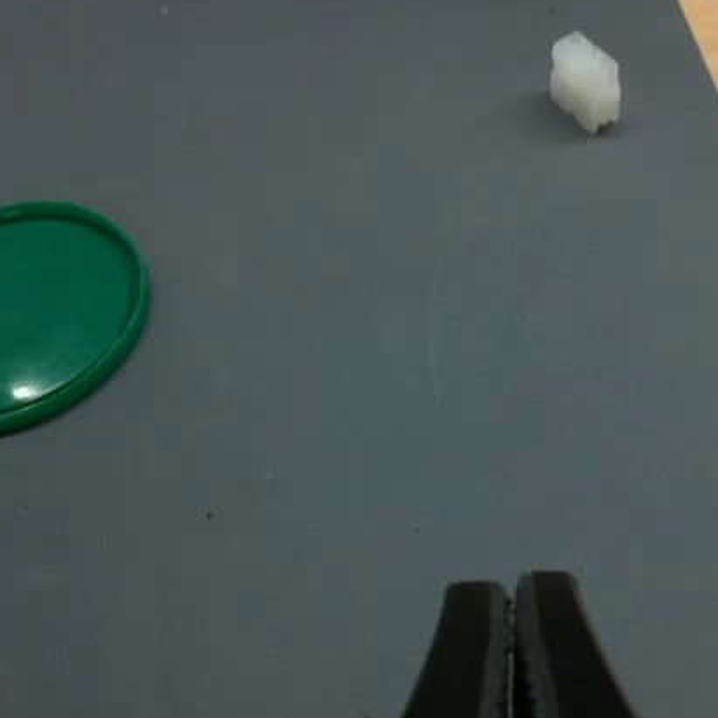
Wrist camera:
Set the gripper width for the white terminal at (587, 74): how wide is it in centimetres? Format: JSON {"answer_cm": 3.1}
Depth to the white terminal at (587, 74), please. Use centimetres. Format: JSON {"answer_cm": 36.0}
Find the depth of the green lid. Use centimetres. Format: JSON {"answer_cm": 34.1}
